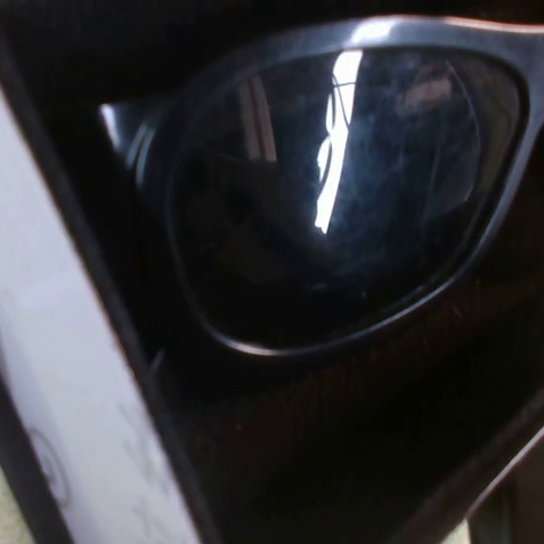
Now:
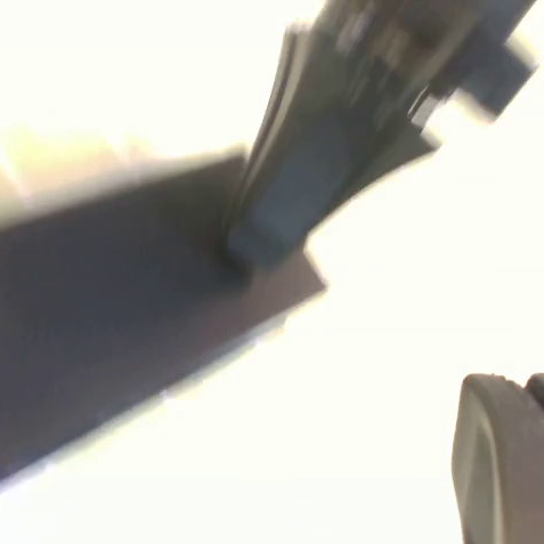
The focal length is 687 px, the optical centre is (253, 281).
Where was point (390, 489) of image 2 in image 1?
out of view
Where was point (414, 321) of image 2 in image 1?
out of view
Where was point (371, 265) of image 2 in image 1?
out of view
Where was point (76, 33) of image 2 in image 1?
out of view
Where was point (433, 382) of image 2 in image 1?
out of view
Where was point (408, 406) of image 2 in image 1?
out of view
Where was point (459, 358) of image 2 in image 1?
out of view
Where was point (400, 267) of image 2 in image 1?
out of view
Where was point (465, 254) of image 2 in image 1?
out of view
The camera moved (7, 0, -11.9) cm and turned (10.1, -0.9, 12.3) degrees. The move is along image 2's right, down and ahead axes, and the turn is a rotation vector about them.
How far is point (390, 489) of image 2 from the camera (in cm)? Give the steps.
In image 1: out of view, so can't triangulate
Depth by eye ≈ 27.8 cm
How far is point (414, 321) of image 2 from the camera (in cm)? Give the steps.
In image 1: out of view, so can't triangulate
Depth by eye ≈ 32.3 cm
